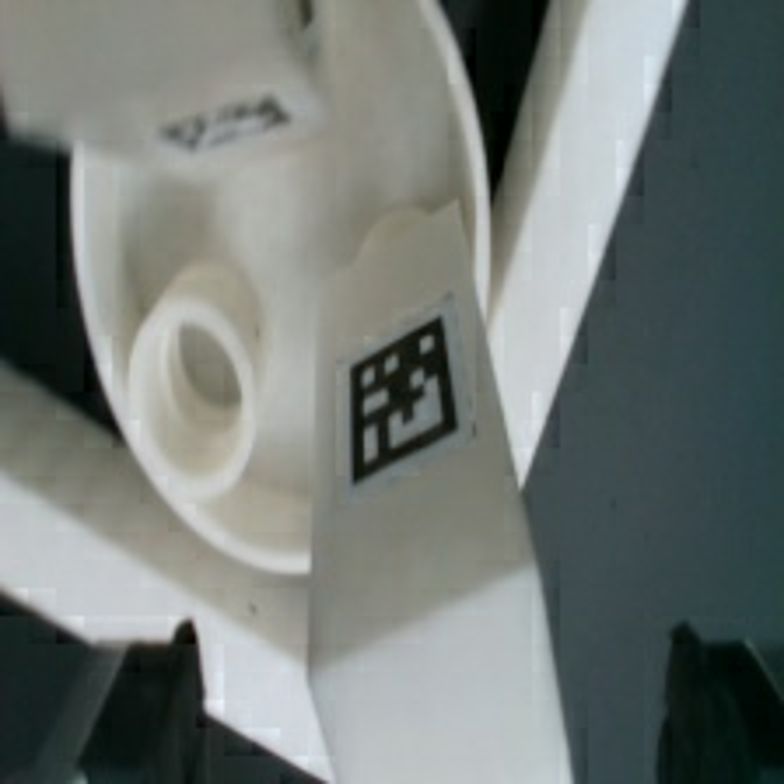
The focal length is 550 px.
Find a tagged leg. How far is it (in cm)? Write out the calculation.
Location: (421, 526)
Endpoints: (315, 524), (515, 490)
Apparent size = sqrt((515 - 315)^2 + (524 - 490)^2) = 203 px
True size: about 3.6 cm
Distance = focal length * true size / apparent size = 550 * 3.6 / 203 = 9.8 cm
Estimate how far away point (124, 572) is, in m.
0.152
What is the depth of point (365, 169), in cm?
15.3
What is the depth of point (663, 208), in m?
0.168
